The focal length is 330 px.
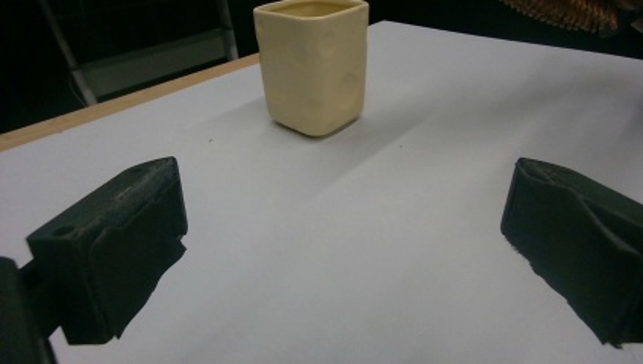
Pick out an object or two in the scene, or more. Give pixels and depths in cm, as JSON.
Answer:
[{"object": "cup", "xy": [313, 64], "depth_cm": 27.0}]

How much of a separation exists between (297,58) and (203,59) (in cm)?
166.7

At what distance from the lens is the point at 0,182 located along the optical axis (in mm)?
279

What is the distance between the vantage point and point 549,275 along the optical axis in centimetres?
7.6

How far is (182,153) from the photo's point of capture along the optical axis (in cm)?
31.0

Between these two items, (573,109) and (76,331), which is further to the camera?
(573,109)

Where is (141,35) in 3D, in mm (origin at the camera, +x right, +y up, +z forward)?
(-837, 683, 1522)

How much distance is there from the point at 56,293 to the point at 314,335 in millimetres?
131

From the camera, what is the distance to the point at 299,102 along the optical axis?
0.982 ft

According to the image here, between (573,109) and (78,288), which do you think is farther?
(573,109)

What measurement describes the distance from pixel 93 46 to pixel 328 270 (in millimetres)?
1679

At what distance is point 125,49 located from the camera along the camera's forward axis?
1.496 m

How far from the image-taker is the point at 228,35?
1735mm

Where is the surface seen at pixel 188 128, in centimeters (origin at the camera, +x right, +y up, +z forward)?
(-14.2, 5.8, 35.2)

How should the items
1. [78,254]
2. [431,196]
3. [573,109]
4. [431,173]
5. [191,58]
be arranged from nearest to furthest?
[78,254], [431,196], [431,173], [573,109], [191,58]

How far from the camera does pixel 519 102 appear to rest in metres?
0.371

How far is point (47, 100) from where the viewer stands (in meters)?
1.332

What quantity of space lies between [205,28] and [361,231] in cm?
181.5
